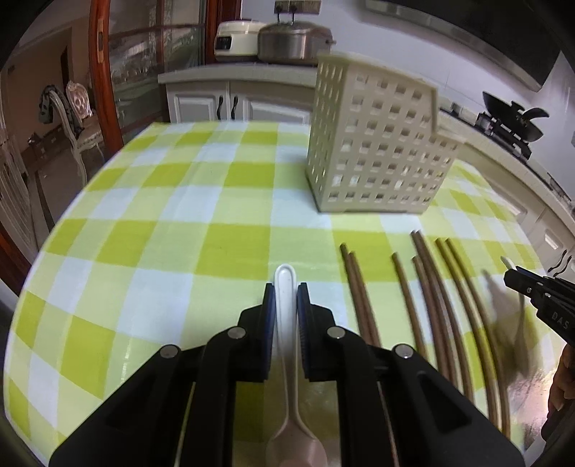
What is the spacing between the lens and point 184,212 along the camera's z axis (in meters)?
0.205

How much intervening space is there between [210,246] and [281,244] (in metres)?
0.060

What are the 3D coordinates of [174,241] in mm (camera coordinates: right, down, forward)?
(-100, 4, 180)

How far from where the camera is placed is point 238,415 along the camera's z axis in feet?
0.317

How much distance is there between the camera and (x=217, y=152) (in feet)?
0.961

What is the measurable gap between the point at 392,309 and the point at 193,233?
18.0 centimetres

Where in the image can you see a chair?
[90,137]

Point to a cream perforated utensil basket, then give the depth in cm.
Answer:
[373,153], 16.9 cm

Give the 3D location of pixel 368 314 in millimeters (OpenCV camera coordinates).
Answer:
(59, 57, 147)

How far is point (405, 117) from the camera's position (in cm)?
14.2

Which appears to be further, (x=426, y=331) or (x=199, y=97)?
(x=199, y=97)

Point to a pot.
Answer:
(294, 40)

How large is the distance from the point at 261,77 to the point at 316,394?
2.325 ft

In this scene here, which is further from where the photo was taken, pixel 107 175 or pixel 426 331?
pixel 107 175

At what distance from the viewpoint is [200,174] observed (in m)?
0.253

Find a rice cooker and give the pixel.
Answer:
(236, 40)

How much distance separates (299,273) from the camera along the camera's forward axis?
0.555 feet

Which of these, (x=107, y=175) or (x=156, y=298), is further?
(x=107, y=175)

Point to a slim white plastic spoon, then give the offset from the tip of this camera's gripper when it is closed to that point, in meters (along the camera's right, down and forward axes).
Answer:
[284, 276], offset (-0.001, -0.009, 0.010)

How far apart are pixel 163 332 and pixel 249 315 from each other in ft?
0.258

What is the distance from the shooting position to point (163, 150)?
0.299 m

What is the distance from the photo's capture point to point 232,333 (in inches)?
3.13
